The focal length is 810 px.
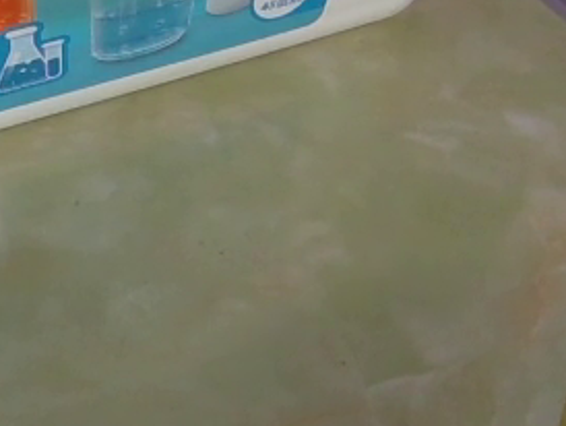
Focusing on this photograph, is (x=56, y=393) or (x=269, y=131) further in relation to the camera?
(x=269, y=131)

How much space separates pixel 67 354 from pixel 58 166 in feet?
0.174

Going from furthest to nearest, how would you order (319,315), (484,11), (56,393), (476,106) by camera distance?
(484,11)
(476,106)
(319,315)
(56,393)

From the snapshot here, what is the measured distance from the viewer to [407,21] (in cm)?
26.0

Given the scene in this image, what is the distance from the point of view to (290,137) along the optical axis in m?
0.222

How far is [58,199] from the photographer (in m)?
0.197

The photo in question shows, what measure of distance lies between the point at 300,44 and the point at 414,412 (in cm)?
11.5

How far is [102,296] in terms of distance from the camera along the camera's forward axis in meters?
0.183

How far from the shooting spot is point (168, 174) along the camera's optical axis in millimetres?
208

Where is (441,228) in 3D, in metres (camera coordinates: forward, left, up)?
(0.211, -0.038, -0.003)

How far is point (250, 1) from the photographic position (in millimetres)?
207

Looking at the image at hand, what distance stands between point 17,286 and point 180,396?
4.5 centimetres

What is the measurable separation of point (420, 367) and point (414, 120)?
0.075 m

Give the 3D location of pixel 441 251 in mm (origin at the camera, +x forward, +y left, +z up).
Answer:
(207, -37, -9)

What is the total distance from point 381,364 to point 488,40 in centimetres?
12.2

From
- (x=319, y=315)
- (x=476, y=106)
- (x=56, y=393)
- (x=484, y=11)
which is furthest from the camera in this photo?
(x=484, y=11)

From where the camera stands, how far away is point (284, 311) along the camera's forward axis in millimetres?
190

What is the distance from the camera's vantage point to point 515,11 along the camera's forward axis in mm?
271

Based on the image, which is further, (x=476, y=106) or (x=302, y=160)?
(x=476, y=106)

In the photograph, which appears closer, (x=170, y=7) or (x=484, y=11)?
(x=170, y=7)

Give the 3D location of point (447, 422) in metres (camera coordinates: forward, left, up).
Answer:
(0.181, -0.033, -0.043)

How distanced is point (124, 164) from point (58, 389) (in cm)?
6.3

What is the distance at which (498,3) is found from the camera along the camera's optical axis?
10.72 inches
